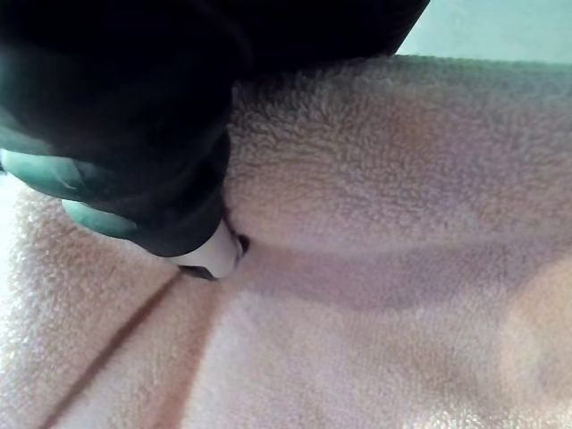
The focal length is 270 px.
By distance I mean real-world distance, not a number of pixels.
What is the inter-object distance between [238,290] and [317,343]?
0.123 feet

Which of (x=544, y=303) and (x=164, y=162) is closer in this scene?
(x=164, y=162)

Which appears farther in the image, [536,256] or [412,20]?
[536,256]

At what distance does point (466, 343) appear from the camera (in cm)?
10.4

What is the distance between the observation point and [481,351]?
10.5 centimetres

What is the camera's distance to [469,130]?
8.9 centimetres

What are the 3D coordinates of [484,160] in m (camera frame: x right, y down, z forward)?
(0.069, -0.022, 0.091)

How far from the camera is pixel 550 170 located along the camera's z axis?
92 millimetres

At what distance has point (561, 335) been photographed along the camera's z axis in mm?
106

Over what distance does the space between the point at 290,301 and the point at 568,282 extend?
0.112 m

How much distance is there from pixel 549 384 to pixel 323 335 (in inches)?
3.60

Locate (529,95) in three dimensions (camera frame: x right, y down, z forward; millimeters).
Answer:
(84, -43, 89)

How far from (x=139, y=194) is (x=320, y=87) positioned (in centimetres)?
5.1

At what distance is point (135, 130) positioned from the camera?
5.1 cm

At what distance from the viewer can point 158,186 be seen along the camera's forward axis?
63 mm

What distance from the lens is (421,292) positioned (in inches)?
3.97

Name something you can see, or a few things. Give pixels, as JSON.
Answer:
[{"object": "cover", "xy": [393, 170]}, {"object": "towel", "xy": [375, 224]}]

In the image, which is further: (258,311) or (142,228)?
(258,311)
